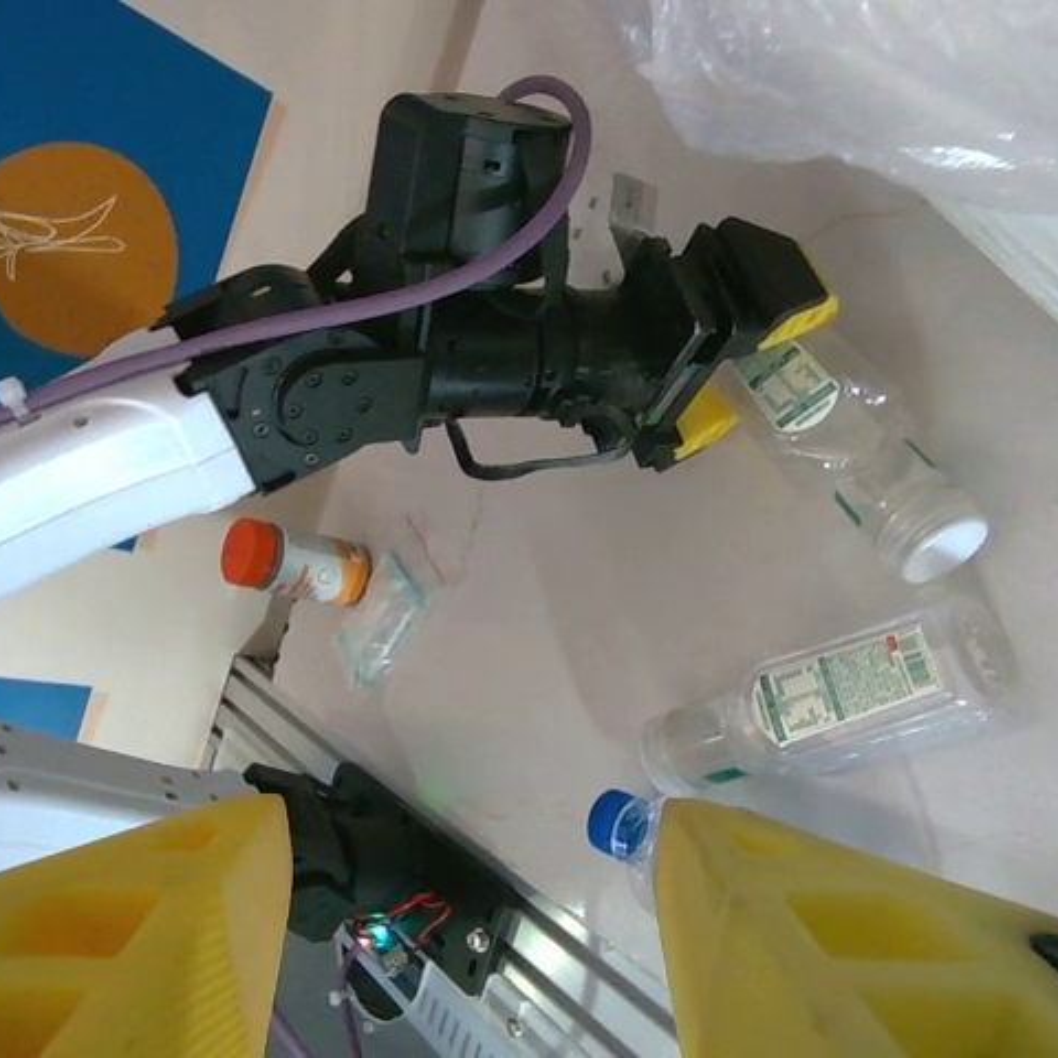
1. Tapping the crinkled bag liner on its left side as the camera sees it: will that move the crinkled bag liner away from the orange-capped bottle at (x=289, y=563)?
Yes.
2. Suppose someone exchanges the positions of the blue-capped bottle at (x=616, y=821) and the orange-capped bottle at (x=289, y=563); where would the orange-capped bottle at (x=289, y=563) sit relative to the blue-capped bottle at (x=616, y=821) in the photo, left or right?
Right.
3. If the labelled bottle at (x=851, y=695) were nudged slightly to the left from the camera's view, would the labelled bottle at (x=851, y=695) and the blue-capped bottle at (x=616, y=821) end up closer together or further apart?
Closer together.
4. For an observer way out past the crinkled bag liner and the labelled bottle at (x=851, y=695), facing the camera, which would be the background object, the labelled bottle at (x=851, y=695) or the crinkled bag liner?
The crinkled bag liner.
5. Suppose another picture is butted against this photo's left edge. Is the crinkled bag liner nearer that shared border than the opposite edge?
No.
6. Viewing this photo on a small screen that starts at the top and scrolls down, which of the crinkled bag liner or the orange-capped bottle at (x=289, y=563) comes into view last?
The orange-capped bottle.
